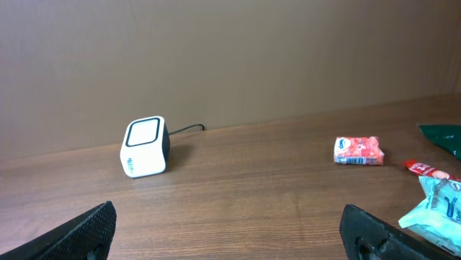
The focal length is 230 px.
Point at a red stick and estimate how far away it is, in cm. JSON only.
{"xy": [428, 168], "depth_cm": 34.4}
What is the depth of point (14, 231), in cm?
40.8
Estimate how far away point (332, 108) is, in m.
0.609
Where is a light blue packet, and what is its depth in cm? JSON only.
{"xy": [440, 204], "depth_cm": 25.8}
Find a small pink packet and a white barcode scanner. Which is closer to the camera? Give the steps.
Small pink packet: pixel (358, 151), depth: about 39.0 cm
White barcode scanner: pixel (145, 149), depth: about 47.2 cm
Compare the depths: 39.0 < 47.2
Closer to the camera: small pink packet
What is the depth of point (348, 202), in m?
0.329
